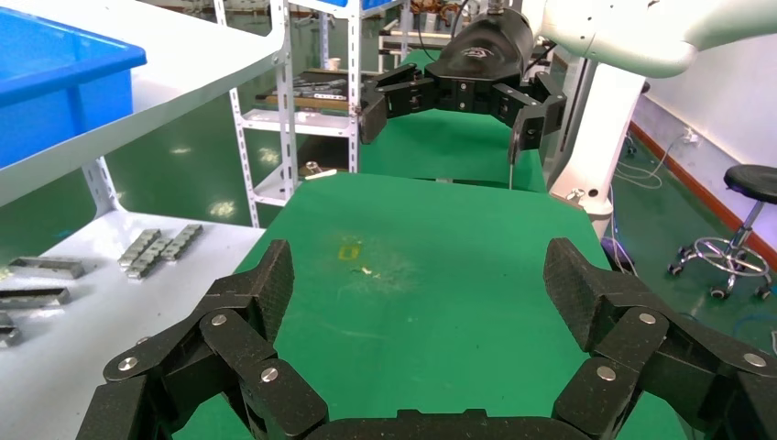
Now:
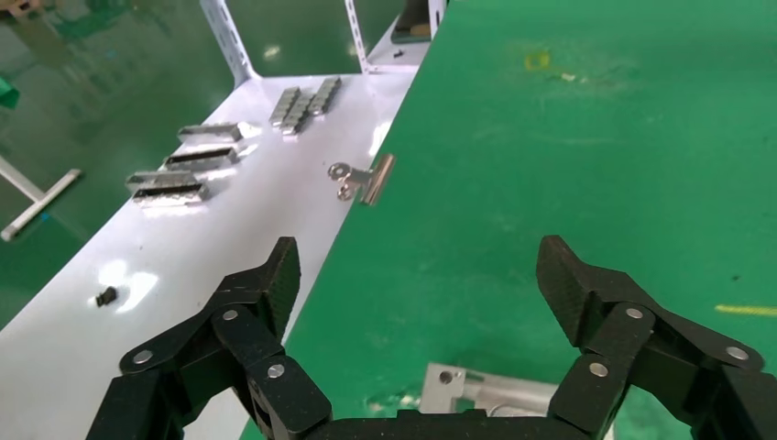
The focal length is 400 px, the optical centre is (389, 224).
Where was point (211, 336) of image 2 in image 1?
on the gripper
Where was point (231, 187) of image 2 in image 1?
[51, 332]
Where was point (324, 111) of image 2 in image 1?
[177, 258]
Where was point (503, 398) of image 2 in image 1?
out of view
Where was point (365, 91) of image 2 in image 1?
[221, 242]
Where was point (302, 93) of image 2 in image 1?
[161, 236]
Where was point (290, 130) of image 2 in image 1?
[135, 274]
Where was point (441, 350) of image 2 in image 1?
out of view
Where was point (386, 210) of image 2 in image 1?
hidden
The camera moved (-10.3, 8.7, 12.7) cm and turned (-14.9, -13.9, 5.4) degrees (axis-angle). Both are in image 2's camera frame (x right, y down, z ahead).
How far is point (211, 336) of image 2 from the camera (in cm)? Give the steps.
Same point in image 1: it moves with the camera, so can't triangulate
Depth: about 10.8 cm
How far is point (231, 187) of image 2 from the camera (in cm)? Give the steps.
Same point in image 1: (51, 332)
Lens distortion: small
Without the rotation = (51, 332) rotated by (14.9, 13.9, -5.4) degrees = (205, 239)
Shift in y = 239 - 187 = 52 px
Pixels from centre = 239 - 224 = 15 px
Depth = (focal length * move down - pixels from centre * move ahead) / shift = (400 * 8.7 - 15 * 12.7) / 52 = (3480 - 190.5) / 52 = 3289.5 / 52 = 63.3 cm
